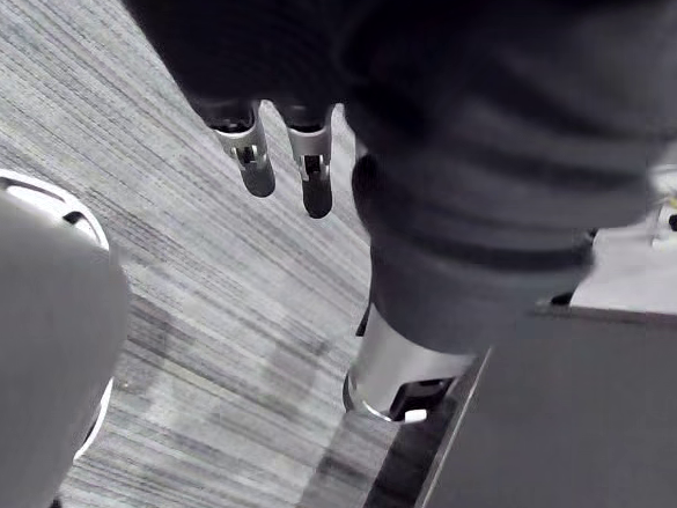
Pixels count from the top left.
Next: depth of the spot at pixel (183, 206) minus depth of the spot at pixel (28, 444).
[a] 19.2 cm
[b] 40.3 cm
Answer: [b] 40.3 cm
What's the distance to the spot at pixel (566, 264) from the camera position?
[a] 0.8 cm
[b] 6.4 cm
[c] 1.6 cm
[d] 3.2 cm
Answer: [b] 6.4 cm
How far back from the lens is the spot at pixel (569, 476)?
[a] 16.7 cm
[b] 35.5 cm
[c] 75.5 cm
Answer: [b] 35.5 cm
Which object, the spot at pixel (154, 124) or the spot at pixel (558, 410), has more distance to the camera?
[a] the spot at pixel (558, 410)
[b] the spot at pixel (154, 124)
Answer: [b] the spot at pixel (154, 124)
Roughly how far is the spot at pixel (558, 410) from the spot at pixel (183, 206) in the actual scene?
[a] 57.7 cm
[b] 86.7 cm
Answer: [a] 57.7 cm
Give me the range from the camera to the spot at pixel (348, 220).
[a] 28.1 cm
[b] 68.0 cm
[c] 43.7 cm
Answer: [b] 68.0 cm
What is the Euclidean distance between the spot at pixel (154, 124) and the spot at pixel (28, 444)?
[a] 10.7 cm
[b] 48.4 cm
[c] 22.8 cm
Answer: [b] 48.4 cm
